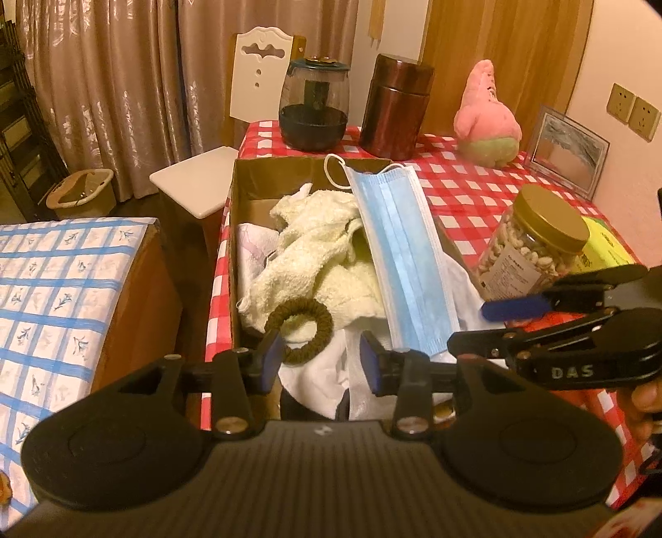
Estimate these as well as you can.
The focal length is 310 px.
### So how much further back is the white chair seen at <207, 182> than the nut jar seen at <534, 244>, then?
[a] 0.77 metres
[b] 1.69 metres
a

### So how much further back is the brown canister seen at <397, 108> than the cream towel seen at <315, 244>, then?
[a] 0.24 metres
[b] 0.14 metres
a

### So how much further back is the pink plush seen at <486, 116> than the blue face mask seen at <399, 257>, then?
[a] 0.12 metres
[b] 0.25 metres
b

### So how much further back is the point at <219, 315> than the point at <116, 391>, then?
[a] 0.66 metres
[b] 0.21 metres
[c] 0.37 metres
b

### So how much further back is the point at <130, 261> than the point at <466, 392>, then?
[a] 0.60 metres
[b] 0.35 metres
a

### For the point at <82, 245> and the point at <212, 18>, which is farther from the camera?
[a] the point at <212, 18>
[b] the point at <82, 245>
a

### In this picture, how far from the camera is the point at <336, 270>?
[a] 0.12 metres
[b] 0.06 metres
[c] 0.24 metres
c

